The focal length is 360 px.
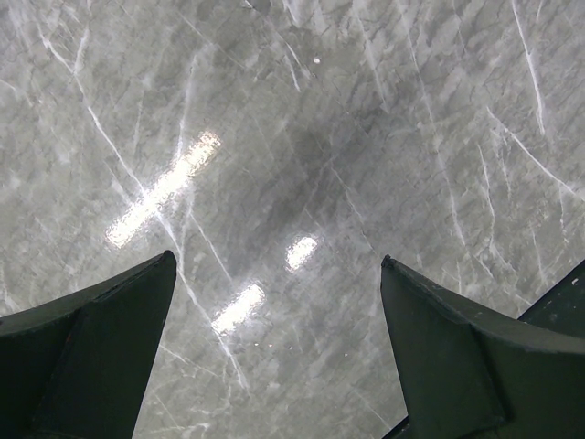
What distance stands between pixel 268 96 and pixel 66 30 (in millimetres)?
132

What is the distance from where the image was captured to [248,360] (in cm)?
27.6

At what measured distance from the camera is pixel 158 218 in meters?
0.249

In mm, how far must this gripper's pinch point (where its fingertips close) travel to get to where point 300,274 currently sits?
119

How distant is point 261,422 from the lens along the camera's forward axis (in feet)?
0.943

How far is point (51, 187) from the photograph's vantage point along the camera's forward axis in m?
0.239

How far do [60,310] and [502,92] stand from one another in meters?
0.288

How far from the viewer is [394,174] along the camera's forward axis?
0.842 feet

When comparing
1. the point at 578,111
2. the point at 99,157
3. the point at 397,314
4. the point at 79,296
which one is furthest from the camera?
the point at 578,111

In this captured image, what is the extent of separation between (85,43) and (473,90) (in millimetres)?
261

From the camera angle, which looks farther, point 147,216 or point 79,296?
point 147,216

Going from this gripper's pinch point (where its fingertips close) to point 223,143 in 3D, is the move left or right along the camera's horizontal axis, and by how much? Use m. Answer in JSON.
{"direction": "left", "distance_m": 0.040}

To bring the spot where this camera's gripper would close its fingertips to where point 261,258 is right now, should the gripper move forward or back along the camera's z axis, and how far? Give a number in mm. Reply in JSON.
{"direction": "forward", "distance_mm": 111}

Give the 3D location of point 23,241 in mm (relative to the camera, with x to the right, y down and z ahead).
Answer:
(-185, 14, 245)

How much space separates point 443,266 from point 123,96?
0.847ft

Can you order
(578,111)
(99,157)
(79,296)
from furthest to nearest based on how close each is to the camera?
(578,111) > (99,157) > (79,296)

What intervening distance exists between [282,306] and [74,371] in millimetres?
195

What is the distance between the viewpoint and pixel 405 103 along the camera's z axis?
9.76 inches

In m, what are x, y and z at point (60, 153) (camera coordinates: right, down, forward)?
(-0.153, -0.046, 0.236)

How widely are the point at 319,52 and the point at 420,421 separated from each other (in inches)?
8.57

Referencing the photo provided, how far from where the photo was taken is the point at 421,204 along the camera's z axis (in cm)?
26.3

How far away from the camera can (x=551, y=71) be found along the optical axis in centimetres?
25.2

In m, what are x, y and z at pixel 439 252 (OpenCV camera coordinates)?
(0.113, 0.024, 0.271)

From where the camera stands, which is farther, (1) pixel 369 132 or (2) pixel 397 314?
(1) pixel 369 132

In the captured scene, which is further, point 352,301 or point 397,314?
point 352,301

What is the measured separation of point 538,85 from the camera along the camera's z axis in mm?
253

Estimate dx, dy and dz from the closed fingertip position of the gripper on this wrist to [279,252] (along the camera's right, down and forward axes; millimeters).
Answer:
(-3, 5, 112)
